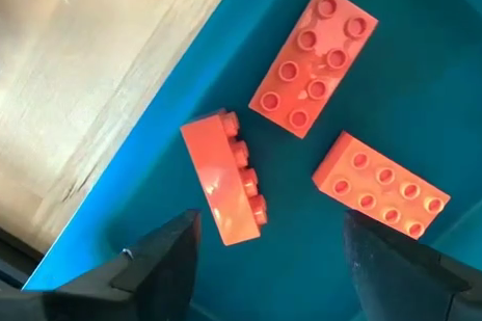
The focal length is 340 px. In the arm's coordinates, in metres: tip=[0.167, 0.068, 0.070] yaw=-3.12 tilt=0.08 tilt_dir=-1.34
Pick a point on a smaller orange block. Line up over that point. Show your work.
Smaller orange block: at (219, 153)
Where the gripper would land: (267, 161)
Error right in the picture ≈ -0.024 m
Error up in the picture ≈ 0.013 m
Picture right, in the arm's axes = (cos(yaw), sin(yaw)) = (cos(-3.12), sin(-3.12)) = (-1.000, -0.022)
Picture up, in the arm's axes = (-sin(yaw), cos(yaw)) = (0.022, -1.000)
Move = error right * picture right + error up * picture up = -0.024 * (-1.000, -0.022) + 0.013 * (0.022, -1.000) = (0.024, -0.012) m
Target = tip + move = (0.167, 0.068) + (0.024, -0.012) = (0.191, 0.056) m
Distance to move = sqrt(0.024^2 + (-0.012)^2) = 0.027 m
Lined up before the move (within 0.02 m)? 0.027 >= 0.02, so no
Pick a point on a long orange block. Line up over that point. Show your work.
Long orange block: at (335, 26)
Where the gripper would land: (267, 161)
Error right in the picture ≈ 0.030 m
Error up in the picture ≈ 0.069 m
Picture right, in the arm's axes = (cos(yaw), sin(yaw)) = (cos(-3.12), sin(-3.12)) = (-1.000, -0.022)
Picture up, in the arm's axes = (-sin(yaw), cos(yaw)) = (0.022, -1.000)
Move = error right * picture right + error up * picture up = 0.030 * (-1.000, -0.022) + 0.069 * (0.022, -1.000) = (-0.028, -0.070) m
Target = tip + move = (0.167, 0.068) + (-0.028, -0.070) = (0.139, -0.002) m
Distance to move = sqrt((-0.028)^2 + (-0.070)^2) = 0.075 m
Lined up before the move (within 0.02 m)? 0.075 >= 0.02, so no
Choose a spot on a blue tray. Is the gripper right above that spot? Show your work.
Blue tray: at (453, 97)
Where the gripper would land: (267, 161)
Error right in the picture ≈ 0.100 m
Error up in the picture ≈ 0.036 m
Picture right, in the arm's axes = (cos(yaw), sin(yaw)) = (cos(-3.12), sin(-3.12)) = (-1.000, -0.022)
Picture up, in the arm's axes = (-sin(yaw), cos(yaw)) = (0.022, -1.000)
Move = error right * picture right + error up * picture up = 0.100 * (-1.000, -0.022) + 0.036 * (0.022, -1.000) = (-0.099, -0.038) m
Target = tip + move = (0.167, 0.068) + (-0.099, -0.038) = (0.068, 0.030) m
Distance to move = sqrt((-0.099)^2 + (-0.038)^2) = 0.106 m
Lined up (within 0.02 m)? 0.106 >= 0.02, so no
